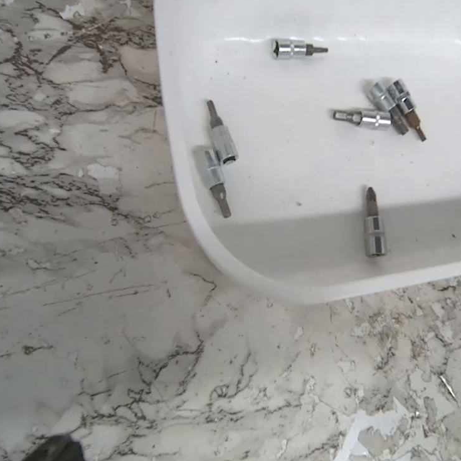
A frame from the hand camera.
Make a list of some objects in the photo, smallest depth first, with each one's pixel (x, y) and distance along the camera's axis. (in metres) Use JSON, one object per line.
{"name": "silver screwdriver bit socket", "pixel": [222, 142], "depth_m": 0.220}
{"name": "silver screwdriver bit socket", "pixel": [210, 167], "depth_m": 0.222}
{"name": "silver screwdriver bit socket", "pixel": [374, 229], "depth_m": 0.238}
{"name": "silver screwdriver bit socket", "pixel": [282, 49], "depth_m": 0.244}
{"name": "silver screwdriver bit socket", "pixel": [370, 119], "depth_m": 0.253}
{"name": "silver screwdriver bit socket", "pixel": [397, 90], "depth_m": 0.256}
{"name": "silver screwdriver bit socket", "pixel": [379, 95], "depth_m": 0.257}

